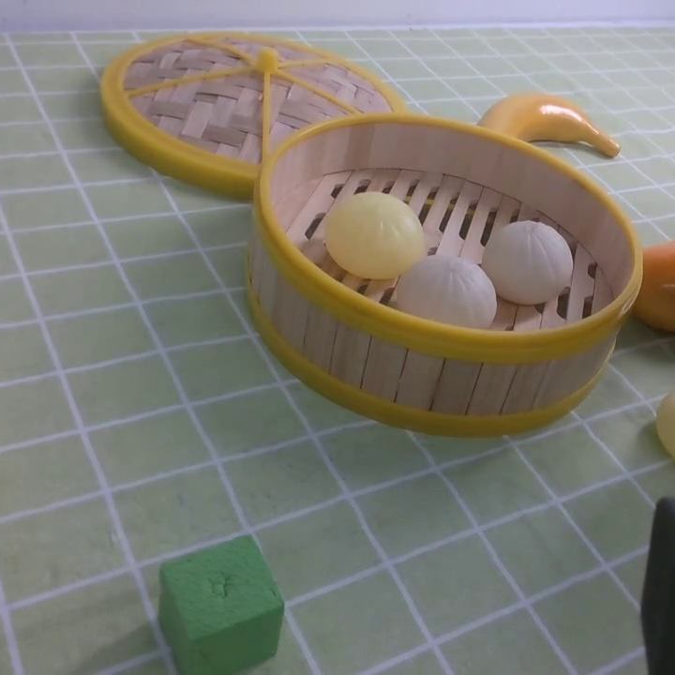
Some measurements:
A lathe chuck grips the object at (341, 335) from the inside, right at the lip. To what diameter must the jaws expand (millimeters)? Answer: 216mm
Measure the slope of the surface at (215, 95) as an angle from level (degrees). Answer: 9°
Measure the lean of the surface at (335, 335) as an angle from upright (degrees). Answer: 2°
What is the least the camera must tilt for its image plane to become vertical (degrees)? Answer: 40°
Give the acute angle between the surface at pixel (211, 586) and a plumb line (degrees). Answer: 89°
